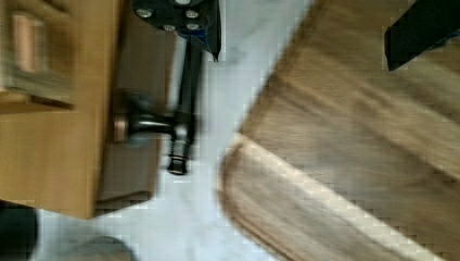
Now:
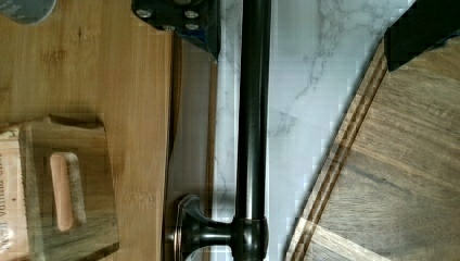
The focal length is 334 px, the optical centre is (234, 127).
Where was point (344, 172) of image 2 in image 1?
[275, 99]
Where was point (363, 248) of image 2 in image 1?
[281, 161]
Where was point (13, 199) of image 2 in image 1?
out of view
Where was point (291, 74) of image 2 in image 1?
[245, 15]
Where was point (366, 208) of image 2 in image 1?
[287, 129]
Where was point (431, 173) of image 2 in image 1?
[341, 106]
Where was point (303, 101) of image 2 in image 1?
[252, 39]
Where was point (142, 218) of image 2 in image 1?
[92, 87]
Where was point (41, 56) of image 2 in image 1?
out of view
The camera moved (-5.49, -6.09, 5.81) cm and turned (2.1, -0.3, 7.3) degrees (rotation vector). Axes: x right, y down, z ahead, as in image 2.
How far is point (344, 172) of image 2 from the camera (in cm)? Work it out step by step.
In image 1: (275, 99)
Lens distortion: small
Corrected for the turn = (275, 99) rotated by (-2.1, 0.3, -7.3) degrees = (274, 106)
Shift in x = 274 - 344 = -70 px
Pixels from centre = 274 - 234 = 40 px
Depth = (focal length · move right - pixels from centre · move ahead) / shift = (334 · (-5.49) - 40 · 5.81) / (-70) = (-1833.66 - 232.4) / (-70) = -2066.06 / (-70) = 29.5 cm
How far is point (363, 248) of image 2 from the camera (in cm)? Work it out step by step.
In image 1: (281, 161)
Lens distortion: small
Corrected for the turn = (281, 161) rotated by (-2.1, 0.3, -7.3) degrees = (288, 167)
Shift in y = 167 - 248 = -81 px
Pixels from centre = 167 - 127 = 40 px
Depth = (focal length · move down - pixels from centre · move ahead) / shift = (334 · (-6.09) - 40 · 5.81) / (-81) = (-2034.06 - 232.4) / (-81) = -2266.46 / (-81) = 28.0 cm
